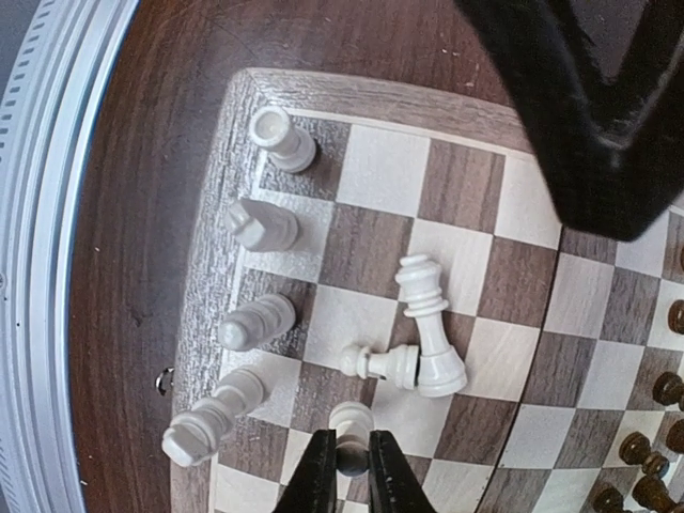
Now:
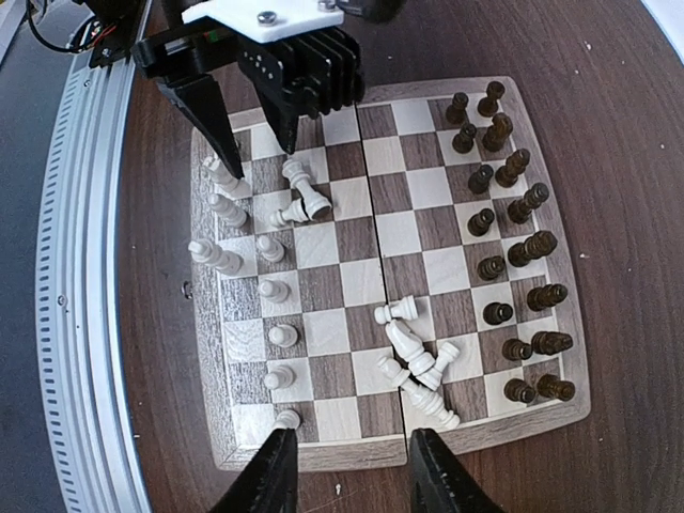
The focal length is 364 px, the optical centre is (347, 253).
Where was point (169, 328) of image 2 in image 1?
[135, 398]
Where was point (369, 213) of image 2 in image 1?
[515, 394]
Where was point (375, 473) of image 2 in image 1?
out of view
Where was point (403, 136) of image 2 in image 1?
[619, 267]
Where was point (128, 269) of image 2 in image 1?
[86, 282]
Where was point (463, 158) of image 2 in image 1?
[669, 336]
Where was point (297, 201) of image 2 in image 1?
[411, 360]
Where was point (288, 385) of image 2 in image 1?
out of view
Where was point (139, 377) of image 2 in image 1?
[90, 431]
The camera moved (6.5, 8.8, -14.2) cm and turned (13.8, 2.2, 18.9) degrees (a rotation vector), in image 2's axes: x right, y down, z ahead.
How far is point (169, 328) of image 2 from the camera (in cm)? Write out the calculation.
Same point in image 1: (135, 398)
Lens distortion: too large to triangulate
Depth ≈ 27.8 cm
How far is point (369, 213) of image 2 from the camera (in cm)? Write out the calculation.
Same point in image 1: (515, 394)
Lens distortion: too large to triangulate
Depth ≈ 25.6 cm
